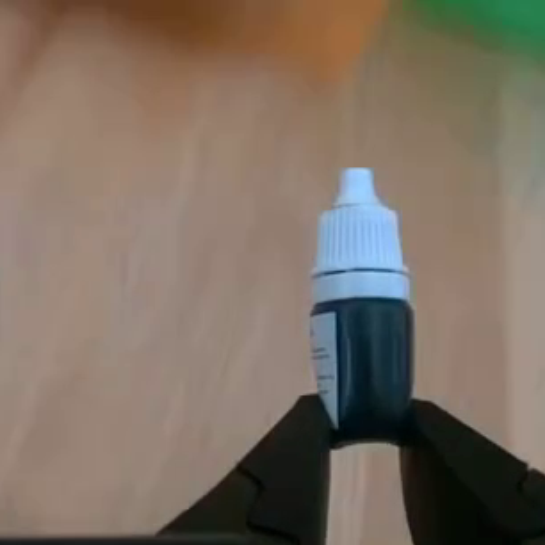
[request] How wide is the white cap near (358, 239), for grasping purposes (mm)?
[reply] That'd be about 15mm.
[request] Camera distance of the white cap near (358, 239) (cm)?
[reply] About 10cm.
